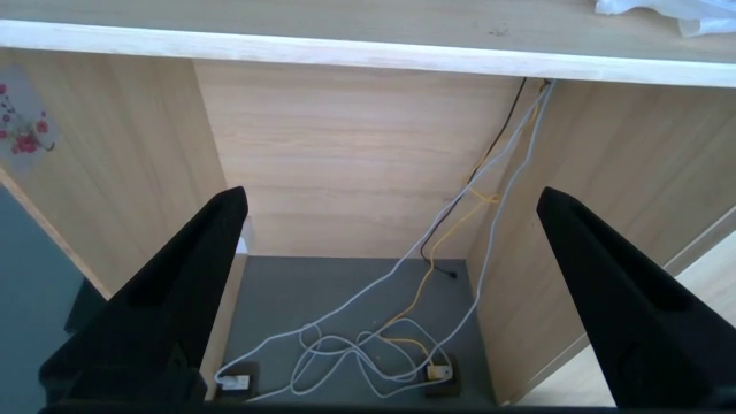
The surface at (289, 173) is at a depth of 97 centimetres.
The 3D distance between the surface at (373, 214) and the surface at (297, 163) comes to 28 centimetres.
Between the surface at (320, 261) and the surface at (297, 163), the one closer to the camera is the surface at (297, 163).
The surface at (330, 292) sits 116 centimetres from the camera.
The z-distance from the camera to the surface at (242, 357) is 104 centimetres.
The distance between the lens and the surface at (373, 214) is 110 centimetres.
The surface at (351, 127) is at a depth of 87 centimetres.
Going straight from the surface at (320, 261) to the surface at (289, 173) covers 36 centimetres.
